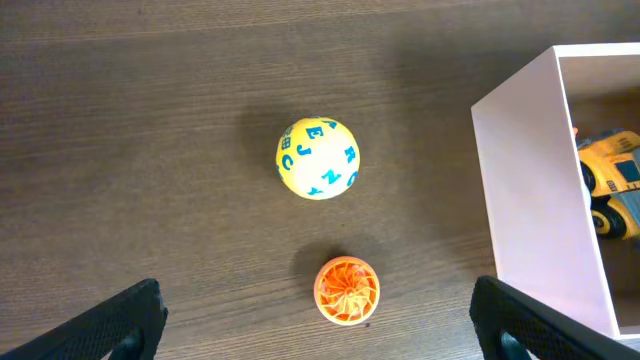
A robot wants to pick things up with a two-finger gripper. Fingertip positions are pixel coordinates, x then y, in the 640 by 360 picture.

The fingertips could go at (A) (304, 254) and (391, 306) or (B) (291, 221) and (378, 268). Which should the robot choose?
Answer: A

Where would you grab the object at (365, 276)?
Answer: [[314, 323], [372, 254]]

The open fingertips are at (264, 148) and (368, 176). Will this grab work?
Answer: Yes

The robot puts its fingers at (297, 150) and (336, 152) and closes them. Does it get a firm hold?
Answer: No

